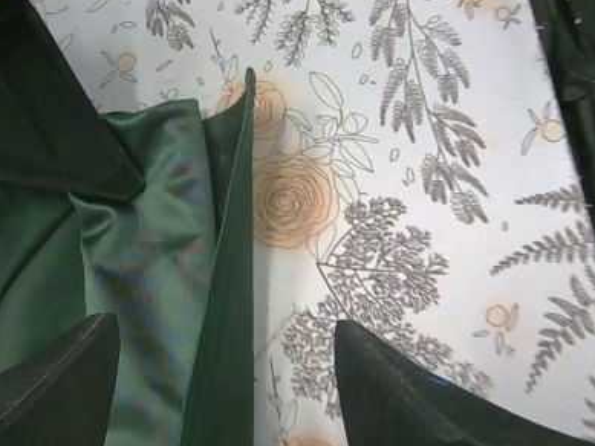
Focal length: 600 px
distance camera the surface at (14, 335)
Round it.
about 23 centimetres
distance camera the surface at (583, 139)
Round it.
about 24 centimetres
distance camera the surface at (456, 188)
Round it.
about 24 centimetres
